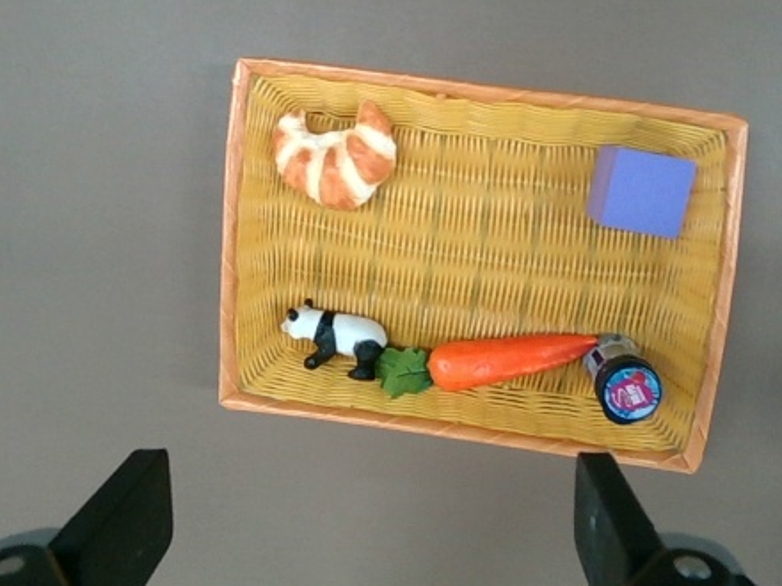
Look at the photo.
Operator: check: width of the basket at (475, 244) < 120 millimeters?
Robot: no
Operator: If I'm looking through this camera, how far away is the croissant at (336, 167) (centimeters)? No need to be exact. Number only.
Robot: 55
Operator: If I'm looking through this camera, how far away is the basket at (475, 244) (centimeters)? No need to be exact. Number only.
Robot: 60
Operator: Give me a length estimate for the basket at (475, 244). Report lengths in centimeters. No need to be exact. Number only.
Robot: 40
